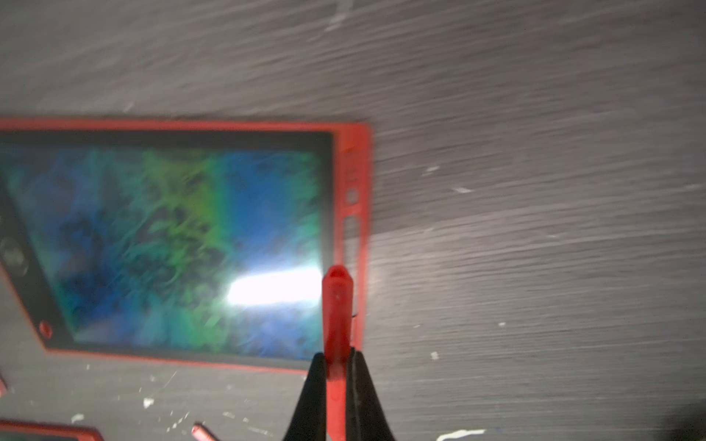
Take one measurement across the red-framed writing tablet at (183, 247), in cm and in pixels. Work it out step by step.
Actual size ≈ 14.7 cm
Endpoints: (181, 362), (186, 120)
Apparent size = √((186 − 181)² + (362 − 120)²) = 242 px
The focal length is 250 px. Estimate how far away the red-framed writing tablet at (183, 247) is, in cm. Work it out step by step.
Depth = focal length × actual size ÷ apparent size = 250 × 14.7 ÷ 242 = 15.2 cm
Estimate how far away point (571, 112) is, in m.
0.10
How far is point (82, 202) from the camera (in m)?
0.14
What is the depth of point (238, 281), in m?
0.14
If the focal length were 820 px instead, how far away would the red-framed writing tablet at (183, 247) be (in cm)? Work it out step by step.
Depth = focal length × actual size ÷ apparent size = 820 × 14.7 ÷ 242 = 49.8 cm
